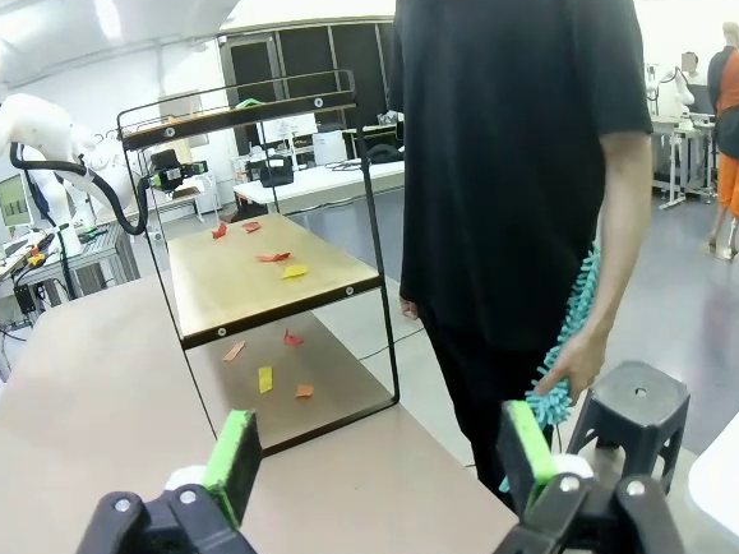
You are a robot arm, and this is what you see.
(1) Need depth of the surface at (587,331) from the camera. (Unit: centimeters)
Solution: 54.9 centimeters
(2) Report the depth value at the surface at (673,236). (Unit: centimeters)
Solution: 274.3 centimeters
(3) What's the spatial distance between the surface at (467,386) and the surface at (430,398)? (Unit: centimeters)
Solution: 94.1 centimeters
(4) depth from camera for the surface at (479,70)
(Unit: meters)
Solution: 0.554 meters
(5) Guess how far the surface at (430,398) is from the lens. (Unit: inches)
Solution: 66.5 inches
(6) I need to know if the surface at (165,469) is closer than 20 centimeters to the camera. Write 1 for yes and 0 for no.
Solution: 0
